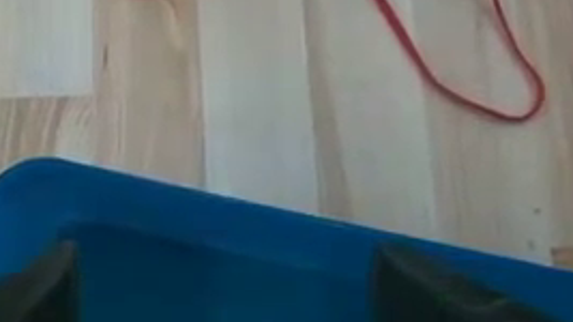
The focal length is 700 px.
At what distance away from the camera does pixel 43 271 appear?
8.8 centimetres

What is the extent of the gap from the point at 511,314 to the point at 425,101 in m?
0.22

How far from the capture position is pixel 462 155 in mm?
294

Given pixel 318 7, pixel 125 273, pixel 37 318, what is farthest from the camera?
pixel 318 7

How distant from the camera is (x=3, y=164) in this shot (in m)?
0.26

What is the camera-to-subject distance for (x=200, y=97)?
27.7 cm

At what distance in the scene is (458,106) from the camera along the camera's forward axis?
0.30 m

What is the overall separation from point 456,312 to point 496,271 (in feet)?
0.53

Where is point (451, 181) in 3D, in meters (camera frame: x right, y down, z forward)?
(0.063, 0.008, 0.291)

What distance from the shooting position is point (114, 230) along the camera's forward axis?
25.9 centimetres

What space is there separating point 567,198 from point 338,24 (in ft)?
0.38

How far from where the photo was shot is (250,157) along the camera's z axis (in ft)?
0.91

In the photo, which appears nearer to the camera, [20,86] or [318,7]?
[20,86]

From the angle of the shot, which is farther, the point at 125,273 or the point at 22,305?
the point at 125,273

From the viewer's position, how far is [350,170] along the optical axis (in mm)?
284

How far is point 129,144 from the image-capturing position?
0.27 m

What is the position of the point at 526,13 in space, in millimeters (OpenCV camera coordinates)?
(98, -62, 311)

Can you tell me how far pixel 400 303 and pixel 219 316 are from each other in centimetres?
17.2

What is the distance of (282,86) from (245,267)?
74 mm

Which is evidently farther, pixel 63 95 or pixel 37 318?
pixel 63 95

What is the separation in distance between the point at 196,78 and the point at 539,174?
14.2 centimetres

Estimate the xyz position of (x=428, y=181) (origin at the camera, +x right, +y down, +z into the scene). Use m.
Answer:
(0.054, 0.008, 0.289)

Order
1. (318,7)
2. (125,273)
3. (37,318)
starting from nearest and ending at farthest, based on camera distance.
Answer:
1. (37,318)
2. (125,273)
3. (318,7)
